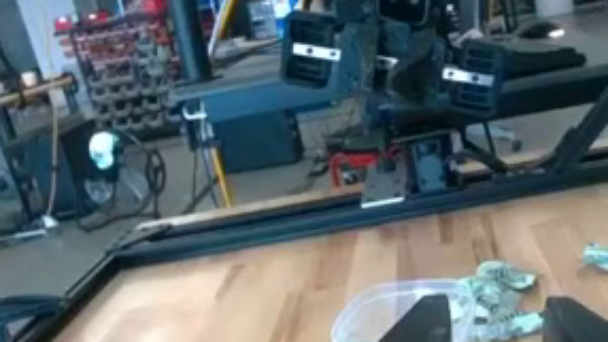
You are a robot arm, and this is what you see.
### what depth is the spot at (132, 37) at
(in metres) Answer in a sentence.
Seen from the camera, the spot at (132, 37) lies at a depth of 3.442 m.

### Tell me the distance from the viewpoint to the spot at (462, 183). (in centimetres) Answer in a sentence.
The estimated depth of the spot at (462, 183) from the camera is 58.3 cm.

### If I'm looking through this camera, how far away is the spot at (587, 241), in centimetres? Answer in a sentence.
In this image, the depth of the spot at (587, 241) is roughly 43.4 cm.

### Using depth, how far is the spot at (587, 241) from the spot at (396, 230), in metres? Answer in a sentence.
The segment joining the spot at (587, 241) and the spot at (396, 230) has a length of 0.153 m.

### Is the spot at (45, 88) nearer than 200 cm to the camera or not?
no

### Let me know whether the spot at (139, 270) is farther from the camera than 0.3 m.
yes

